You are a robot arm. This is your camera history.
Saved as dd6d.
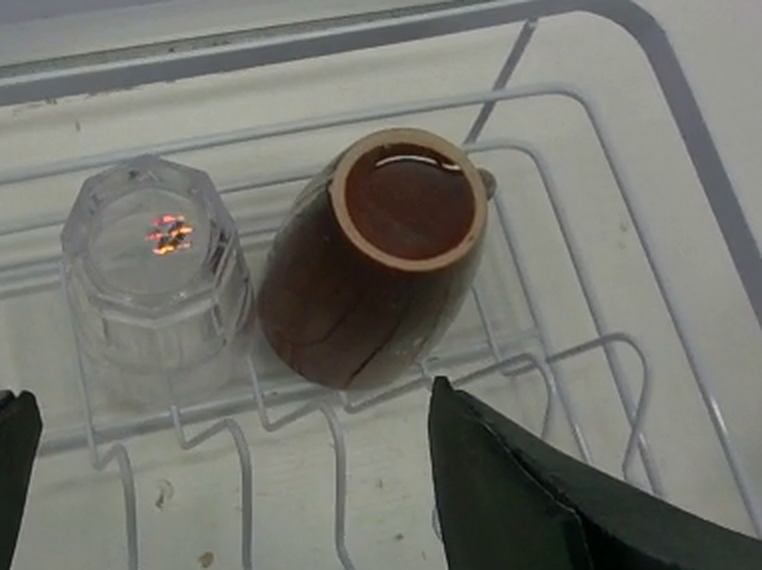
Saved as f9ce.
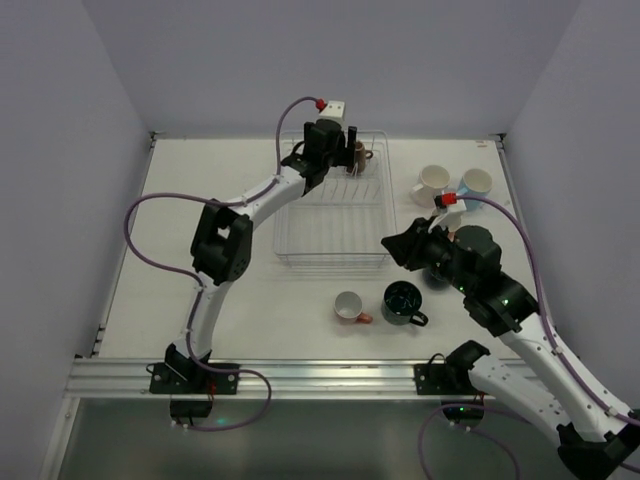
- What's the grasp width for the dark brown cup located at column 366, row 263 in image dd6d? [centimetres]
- ~5.4 centimetres
